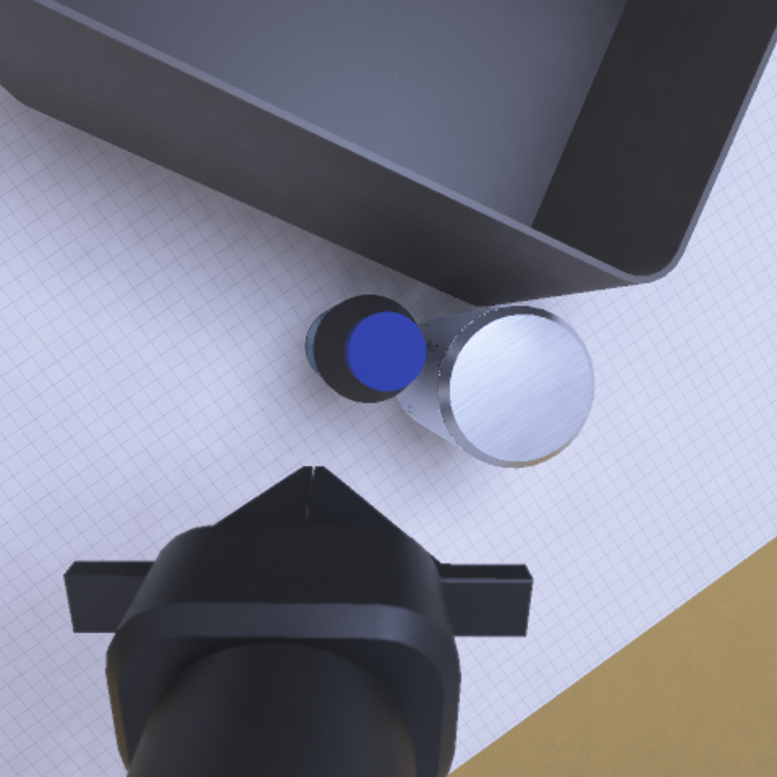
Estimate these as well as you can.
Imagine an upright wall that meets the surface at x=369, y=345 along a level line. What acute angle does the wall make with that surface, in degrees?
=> 90
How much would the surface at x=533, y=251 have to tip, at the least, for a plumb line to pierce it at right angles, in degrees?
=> 90
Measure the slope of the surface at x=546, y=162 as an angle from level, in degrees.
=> 1
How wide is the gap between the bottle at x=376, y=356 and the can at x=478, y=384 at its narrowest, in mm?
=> 7
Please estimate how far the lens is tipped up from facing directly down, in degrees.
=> 12
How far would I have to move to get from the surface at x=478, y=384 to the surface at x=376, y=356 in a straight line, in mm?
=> 60
